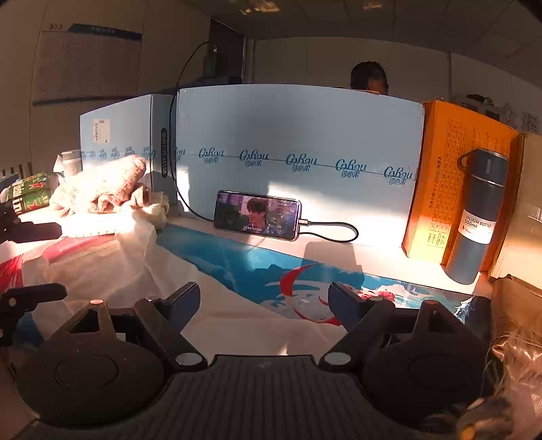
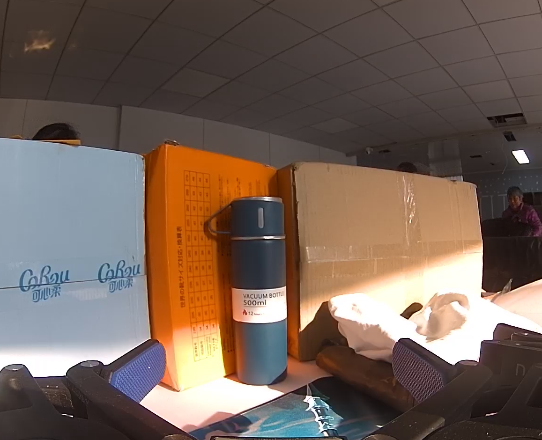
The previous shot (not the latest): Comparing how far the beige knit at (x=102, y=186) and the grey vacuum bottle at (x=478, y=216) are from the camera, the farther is the beige knit.
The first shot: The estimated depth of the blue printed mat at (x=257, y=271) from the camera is 14.1 in.
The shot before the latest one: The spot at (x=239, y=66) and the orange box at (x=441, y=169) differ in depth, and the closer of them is the orange box at (x=441, y=169).
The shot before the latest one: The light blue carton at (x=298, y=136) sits 16.5 in from the camera.
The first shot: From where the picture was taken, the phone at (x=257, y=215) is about 18.6 in away.
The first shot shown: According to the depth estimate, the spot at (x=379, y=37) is 110.3 in from the camera.
